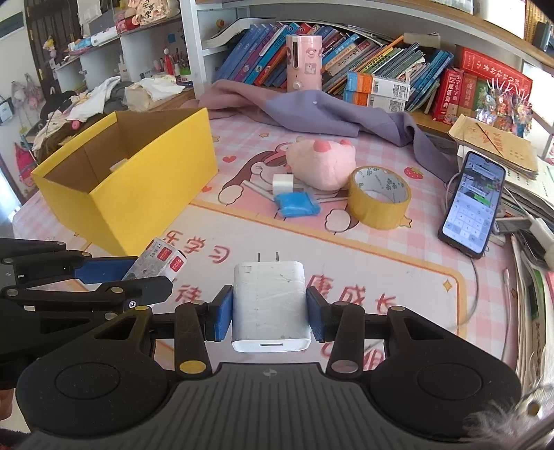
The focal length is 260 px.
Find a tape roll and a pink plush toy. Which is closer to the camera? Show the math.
Tape roll: at (370, 181), depth ≈ 35.8 cm
Pink plush toy: at (320, 163), depth ≈ 31.9 cm
Compare the depths: 31.9 < 35.8
Answer: pink plush toy
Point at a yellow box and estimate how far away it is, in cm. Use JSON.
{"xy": [127, 207], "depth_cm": 26.0}
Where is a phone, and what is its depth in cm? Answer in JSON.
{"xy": [466, 228], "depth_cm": 27.5}
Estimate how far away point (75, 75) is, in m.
1.006
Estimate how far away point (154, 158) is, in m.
0.279
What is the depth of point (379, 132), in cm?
46.3
